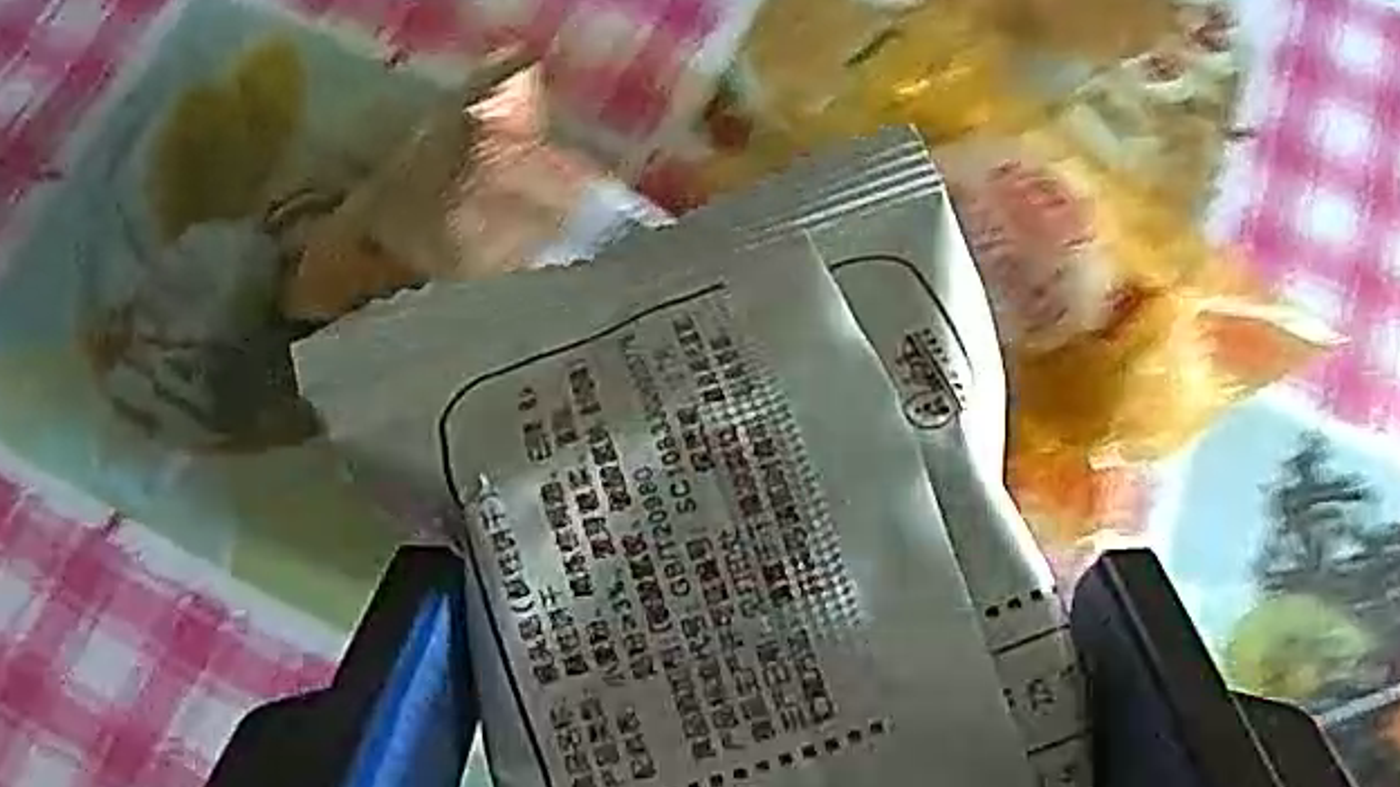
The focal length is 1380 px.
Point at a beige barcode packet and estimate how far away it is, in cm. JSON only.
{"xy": [788, 758], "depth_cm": 10.3}
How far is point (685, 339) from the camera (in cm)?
11.7
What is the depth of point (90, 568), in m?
0.237
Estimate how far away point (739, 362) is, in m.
0.116
